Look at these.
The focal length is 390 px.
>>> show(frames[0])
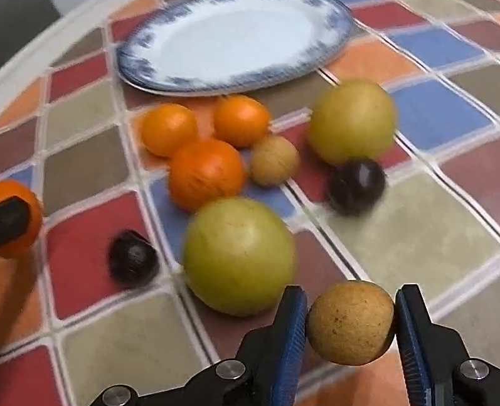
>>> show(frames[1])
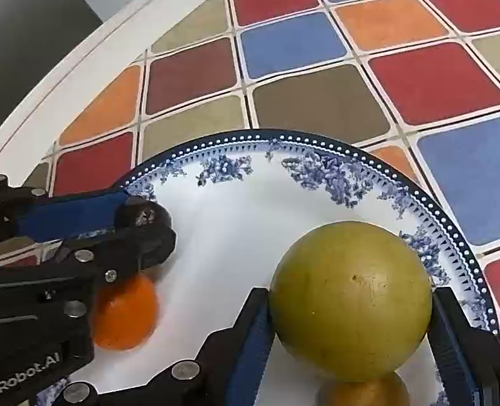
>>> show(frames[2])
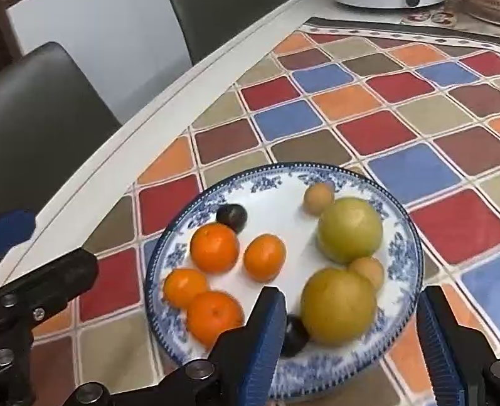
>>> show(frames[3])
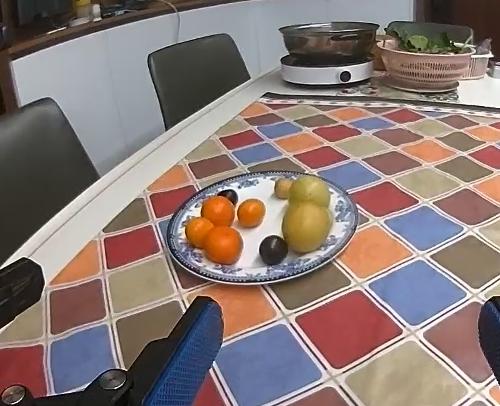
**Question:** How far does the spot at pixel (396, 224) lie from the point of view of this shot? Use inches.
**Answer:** 16.4 in.

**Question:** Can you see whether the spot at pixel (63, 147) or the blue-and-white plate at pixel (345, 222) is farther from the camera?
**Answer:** The spot at pixel (63, 147).

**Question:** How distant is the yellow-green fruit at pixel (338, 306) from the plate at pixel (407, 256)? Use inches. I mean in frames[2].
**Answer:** 3.3 in.

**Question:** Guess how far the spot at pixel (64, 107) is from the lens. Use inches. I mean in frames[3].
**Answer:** 42.7 in.

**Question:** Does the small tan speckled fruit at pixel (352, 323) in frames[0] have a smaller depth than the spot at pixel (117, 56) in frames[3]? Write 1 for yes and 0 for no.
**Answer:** 1

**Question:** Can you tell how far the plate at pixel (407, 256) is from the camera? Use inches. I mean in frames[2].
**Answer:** 10.5 in.

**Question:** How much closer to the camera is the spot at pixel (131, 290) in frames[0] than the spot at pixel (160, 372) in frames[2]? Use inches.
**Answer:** 3.1 in.

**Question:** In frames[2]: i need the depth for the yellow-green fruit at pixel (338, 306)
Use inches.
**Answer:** 8.5 in.

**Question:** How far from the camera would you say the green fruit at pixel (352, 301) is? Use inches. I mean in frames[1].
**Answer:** 3.7 in.

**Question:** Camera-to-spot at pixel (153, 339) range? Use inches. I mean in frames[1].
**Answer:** 6.7 in.

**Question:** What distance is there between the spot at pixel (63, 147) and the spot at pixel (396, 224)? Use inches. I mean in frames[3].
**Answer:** 33.8 in.

